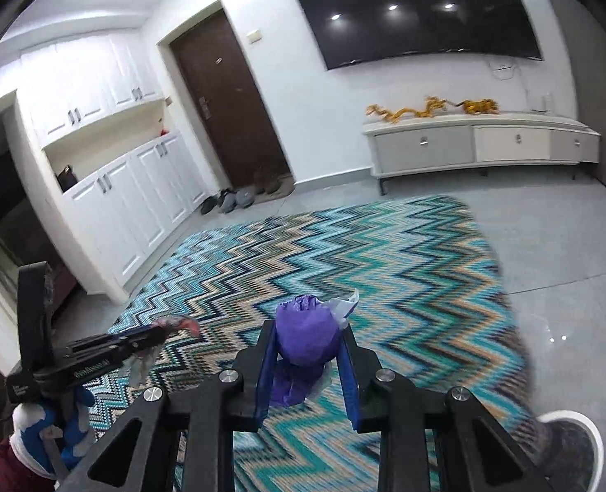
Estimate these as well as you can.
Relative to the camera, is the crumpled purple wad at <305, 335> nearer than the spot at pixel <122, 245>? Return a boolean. true
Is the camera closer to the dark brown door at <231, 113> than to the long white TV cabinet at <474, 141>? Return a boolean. false
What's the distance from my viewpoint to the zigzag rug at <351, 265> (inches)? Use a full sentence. The z-distance from the camera to the zigzag rug at <351, 265> is 11.7 inches.
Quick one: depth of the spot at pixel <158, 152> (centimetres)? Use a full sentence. The distance between the lens and the spot at pixel <158, 152> is 193.7 centimetres.
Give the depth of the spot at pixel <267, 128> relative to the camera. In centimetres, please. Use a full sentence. The range from the camera to the spot at pixel <267, 128> is 222.6 centimetres.
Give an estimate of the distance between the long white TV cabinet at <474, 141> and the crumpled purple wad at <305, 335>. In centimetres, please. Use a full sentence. As the crow flies, the long white TV cabinet at <474, 141> to the crumpled purple wad at <305, 335> is 153.7 centimetres.
